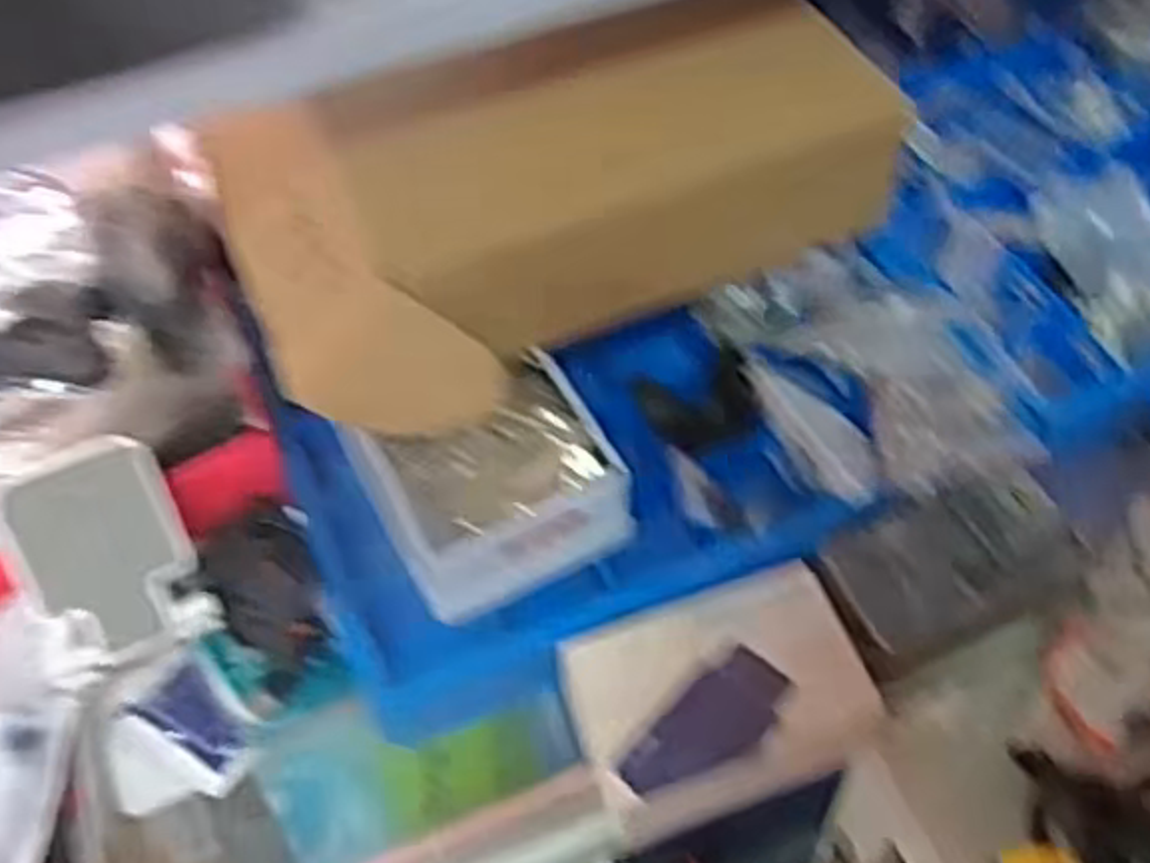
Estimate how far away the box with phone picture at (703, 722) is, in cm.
51.9
